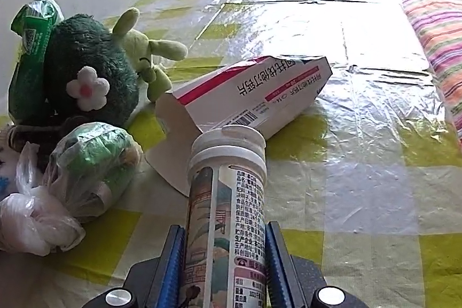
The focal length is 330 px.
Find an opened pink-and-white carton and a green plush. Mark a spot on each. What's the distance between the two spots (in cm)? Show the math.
Opened pink-and-white carton: at (247, 105), depth ≈ 23.3 cm
Green plush: at (92, 78), depth ≈ 22.4 cm
Gap across the image ≈ 11.5 cm
Depth gap = 23.3 - 22.4 = 0.9 cm
Distance = sqrt(gap across the image^2 + depth gap^2) = sqrt(11.5^2 + 0.9^2) = 11.5 cm
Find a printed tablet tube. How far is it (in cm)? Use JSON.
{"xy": [226, 276], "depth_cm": 9.3}
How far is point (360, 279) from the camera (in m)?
0.148
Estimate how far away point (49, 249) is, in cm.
16.9
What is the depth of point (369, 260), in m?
0.155
